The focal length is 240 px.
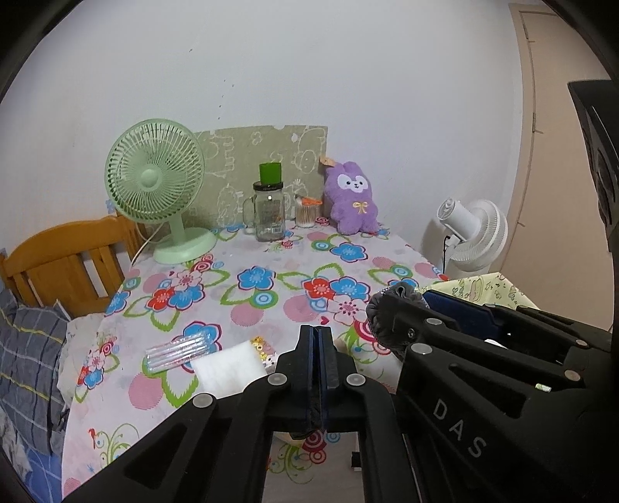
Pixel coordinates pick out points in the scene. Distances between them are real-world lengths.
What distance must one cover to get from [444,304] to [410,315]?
0.115 ft

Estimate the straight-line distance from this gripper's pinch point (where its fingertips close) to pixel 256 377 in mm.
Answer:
134

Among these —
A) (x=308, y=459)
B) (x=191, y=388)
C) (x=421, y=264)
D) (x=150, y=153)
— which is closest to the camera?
(x=308, y=459)

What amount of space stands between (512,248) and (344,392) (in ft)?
4.481

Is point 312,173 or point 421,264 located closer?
point 421,264

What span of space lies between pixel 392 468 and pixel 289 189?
688mm

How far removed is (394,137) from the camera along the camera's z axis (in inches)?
25.54

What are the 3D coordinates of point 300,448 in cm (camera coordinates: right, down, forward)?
(-1.2, 18.0, 19.2)

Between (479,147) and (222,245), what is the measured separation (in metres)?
1.065

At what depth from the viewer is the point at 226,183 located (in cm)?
59.8

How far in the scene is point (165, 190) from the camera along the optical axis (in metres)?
0.365

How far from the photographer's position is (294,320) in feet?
1.158

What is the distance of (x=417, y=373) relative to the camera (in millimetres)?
62

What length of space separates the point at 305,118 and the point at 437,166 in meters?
0.519

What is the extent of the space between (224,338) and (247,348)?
97 millimetres

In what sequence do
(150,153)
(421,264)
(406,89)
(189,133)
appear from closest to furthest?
(150,153)
(189,133)
(421,264)
(406,89)

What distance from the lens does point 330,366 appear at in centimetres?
8.6

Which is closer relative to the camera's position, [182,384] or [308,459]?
[308,459]

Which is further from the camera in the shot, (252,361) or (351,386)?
(252,361)

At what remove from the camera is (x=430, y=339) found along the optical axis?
8.0cm

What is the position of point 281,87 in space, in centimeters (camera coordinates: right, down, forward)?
(-8.2, -48.8, 49.3)

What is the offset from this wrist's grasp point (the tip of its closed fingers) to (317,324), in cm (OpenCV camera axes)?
(0.8, 4.5, 21.5)

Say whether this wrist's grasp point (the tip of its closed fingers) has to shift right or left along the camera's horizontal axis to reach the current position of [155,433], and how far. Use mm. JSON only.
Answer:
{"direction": "left", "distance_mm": 45}

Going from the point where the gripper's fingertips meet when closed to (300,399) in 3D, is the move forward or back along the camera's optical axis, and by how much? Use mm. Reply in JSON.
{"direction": "back", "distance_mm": 59}

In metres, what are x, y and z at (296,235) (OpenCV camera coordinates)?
(-0.041, -0.091, 0.609)

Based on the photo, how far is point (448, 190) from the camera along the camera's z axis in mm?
812

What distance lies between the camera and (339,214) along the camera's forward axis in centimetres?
60.9
